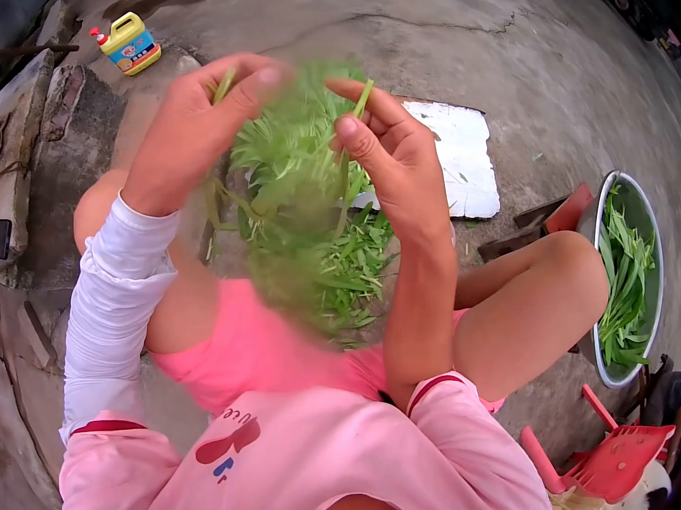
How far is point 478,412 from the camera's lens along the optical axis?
237 millimetres

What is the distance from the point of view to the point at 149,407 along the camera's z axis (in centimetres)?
54.9

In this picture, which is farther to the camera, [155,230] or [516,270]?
[516,270]

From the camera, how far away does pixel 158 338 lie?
0.264 m

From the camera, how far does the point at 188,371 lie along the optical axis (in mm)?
279

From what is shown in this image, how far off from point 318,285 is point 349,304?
0.082 metres

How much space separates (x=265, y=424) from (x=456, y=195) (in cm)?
65.2

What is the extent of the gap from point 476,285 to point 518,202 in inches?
20.64

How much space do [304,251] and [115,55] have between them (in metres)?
0.786

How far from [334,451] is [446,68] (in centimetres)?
96.8

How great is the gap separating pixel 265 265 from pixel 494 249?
0.543m

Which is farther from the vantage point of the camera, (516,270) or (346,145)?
(516,270)

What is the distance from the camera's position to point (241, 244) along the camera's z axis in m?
0.662

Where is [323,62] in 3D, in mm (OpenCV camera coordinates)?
(-26, -479, 603)

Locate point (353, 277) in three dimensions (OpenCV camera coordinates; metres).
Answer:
(0.029, 0.050, 0.635)

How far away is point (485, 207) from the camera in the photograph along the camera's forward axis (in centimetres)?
67.8

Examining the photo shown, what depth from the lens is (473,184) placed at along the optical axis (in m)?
0.682

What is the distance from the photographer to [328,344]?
0.651 m

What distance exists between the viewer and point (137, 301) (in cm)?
17.4

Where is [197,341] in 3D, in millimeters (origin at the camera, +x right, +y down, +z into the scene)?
(-156, 98, 282)
